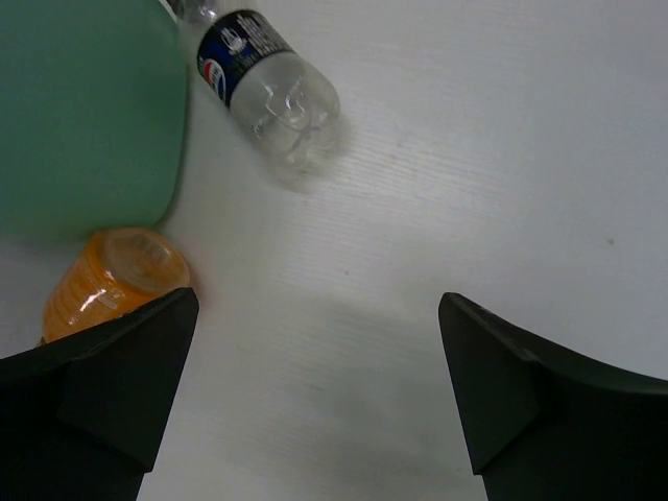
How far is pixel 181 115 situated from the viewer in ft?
0.954

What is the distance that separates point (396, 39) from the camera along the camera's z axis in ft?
0.919

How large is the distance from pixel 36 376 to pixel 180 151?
24.9cm

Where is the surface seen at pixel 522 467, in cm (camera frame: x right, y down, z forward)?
(3.9, 4.4, 8.5)

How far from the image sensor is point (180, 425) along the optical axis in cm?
29.3

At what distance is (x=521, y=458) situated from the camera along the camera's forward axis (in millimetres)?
85

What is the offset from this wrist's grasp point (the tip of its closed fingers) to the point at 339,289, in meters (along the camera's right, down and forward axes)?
(0.010, 0.006, 0.128)

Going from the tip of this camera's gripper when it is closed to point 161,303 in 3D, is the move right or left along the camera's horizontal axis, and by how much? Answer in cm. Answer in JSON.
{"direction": "left", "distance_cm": 4.8}

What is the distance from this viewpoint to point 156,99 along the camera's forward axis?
261 mm

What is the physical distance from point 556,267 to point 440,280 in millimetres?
71

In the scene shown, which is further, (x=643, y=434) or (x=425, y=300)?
(x=425, y=300)

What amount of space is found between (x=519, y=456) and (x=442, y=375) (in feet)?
0.598

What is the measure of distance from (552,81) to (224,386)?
0.300 metres

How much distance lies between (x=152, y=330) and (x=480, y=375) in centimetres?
9.2

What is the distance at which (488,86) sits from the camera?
0.267 meters

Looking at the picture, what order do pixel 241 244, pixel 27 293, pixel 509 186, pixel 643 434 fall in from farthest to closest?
pixel 27 293 → pixel 241 244 → pixel 509 186 → pixel 643 434

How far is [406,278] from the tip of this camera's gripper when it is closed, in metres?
0.132

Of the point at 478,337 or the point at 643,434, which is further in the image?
the point at 478,337

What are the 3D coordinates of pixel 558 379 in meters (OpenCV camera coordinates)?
(0.040, 0.022, 0.071)

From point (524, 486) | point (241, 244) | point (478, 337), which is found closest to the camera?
point (524, 486)

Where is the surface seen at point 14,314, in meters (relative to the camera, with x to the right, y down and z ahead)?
(-0.256, 0.046, 0.323)

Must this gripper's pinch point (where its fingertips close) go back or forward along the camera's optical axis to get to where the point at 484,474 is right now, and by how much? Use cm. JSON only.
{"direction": "back", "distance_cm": 4.3}

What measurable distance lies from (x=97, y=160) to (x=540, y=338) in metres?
0.231

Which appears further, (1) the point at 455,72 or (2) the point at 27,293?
(2) the point at 27,293

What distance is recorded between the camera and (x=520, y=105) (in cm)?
26.3

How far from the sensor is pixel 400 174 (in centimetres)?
27.5

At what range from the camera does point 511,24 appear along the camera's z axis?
26.7 cm
